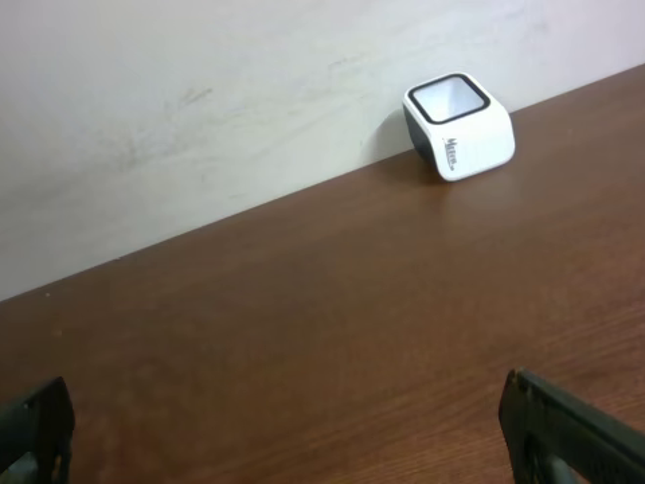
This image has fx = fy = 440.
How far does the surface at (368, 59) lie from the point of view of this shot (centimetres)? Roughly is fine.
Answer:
57
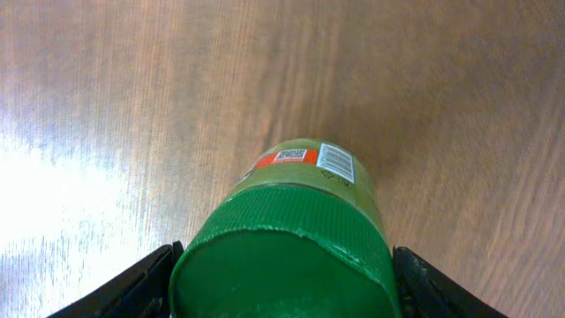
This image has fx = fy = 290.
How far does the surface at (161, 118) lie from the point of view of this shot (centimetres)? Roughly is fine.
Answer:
18
